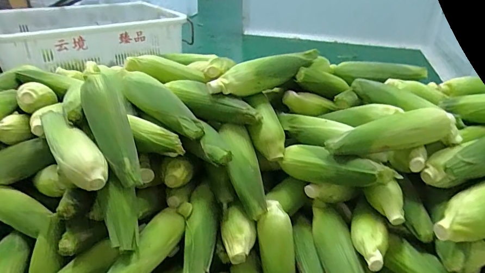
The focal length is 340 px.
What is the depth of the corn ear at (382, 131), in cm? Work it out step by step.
Opposite edges: (325, 147), (455, 119)
Actual size ≈ 23.3 cm
Apparent size = √((455 − 325)² + (147 − 119)²) = 133 px
Depth = focal length × actual size ÷ apparent size = 340 × 23.3 ÷ 133 = 59.6 cm
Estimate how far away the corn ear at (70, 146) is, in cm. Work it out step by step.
Opposite edges: (40, 117), (106, 183)
Actual size ≈ 16.1 cm
Apparent size = √((106 − 40)² + (183 − 117)²) = 93 px
Depth = focal length × actual size ÷ apparent size = 340 × 16.1 ÷ 93 = 58.9 cm
